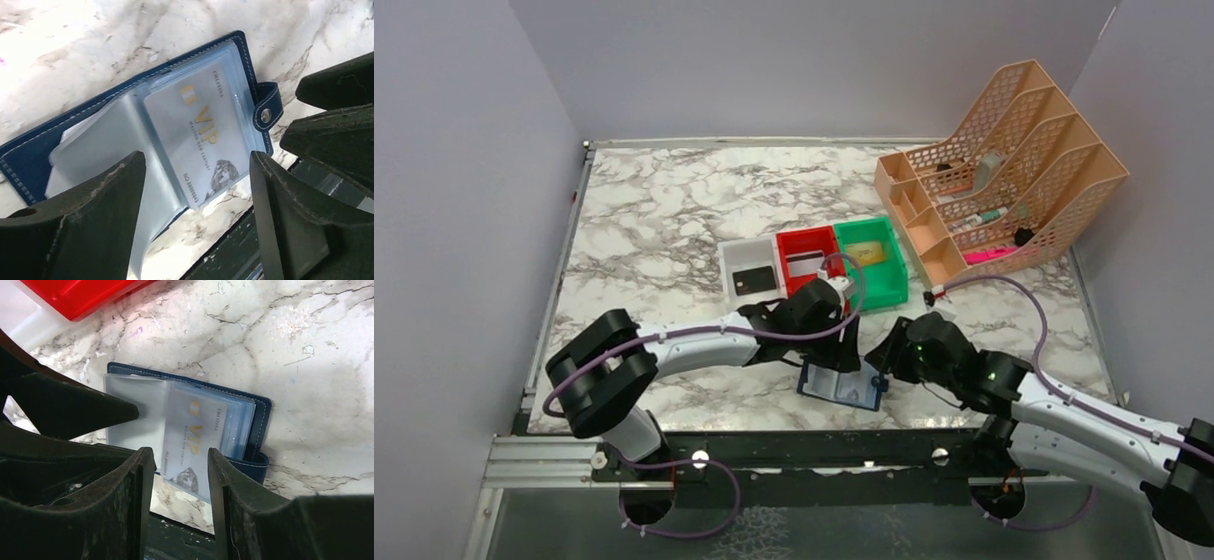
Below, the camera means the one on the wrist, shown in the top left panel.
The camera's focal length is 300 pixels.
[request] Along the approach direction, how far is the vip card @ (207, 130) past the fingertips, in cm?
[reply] 3.7
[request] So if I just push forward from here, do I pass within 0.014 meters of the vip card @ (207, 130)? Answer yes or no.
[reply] no
